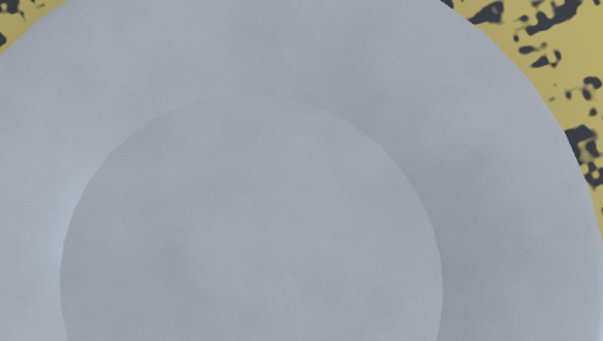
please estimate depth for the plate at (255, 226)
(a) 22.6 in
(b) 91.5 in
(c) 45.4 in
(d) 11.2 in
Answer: d
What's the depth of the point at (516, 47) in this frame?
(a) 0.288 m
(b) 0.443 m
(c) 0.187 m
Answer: a
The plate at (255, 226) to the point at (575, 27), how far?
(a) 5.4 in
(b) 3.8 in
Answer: a
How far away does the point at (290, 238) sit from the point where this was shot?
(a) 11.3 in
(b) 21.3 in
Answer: a
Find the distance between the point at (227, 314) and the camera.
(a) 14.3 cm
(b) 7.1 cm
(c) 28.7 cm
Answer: c
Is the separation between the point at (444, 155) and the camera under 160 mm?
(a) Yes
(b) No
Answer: b
